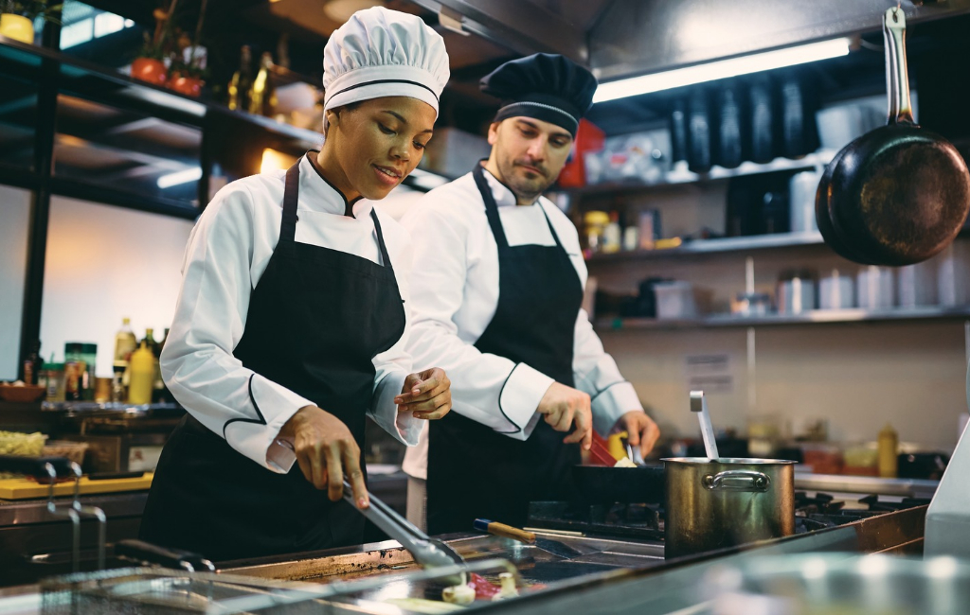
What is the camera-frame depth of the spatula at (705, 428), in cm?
128.6
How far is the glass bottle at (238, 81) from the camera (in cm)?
355.5
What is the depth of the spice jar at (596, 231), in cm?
476.2
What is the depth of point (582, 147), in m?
4.770
